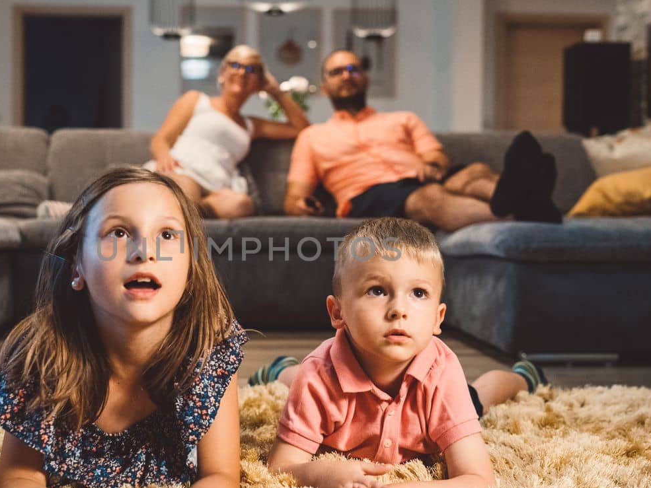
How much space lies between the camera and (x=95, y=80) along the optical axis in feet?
28.1

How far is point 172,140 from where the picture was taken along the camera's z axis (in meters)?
3.29

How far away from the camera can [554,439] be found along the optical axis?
4.46ft

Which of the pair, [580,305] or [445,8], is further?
[445,8]

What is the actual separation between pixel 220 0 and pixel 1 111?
7.67ft

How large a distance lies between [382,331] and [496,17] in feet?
23.5

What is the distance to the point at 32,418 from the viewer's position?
0.98 meters

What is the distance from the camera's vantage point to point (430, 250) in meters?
1.10

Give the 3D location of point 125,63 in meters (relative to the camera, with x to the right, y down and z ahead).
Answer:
(-1.91, -1.74, 7.12)

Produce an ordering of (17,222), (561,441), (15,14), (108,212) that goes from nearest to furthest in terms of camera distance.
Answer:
(108,212) < (561,441) < (17,222) < (15,14)

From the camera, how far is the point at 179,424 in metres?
1.05

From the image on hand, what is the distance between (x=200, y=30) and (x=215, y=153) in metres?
4.39

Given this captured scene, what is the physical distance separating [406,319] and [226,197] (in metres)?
2.05

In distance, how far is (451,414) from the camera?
1120mm

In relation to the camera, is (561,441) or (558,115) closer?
(561,441)

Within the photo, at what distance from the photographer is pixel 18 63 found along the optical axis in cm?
696

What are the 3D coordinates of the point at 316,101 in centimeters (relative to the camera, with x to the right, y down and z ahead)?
(-10, -138, 737)

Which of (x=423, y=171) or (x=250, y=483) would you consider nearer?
(x=250, y=483)

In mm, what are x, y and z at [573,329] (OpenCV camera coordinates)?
(746, 259, 2391)

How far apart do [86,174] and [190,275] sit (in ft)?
7.92

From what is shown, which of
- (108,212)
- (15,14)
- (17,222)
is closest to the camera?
(108,212)

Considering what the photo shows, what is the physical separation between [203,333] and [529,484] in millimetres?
509

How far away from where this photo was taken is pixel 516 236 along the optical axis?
7.63 feet
